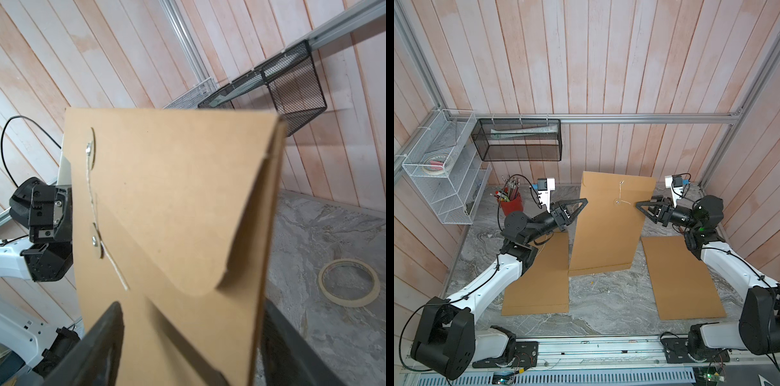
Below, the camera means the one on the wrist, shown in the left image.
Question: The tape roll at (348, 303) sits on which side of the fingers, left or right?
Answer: right

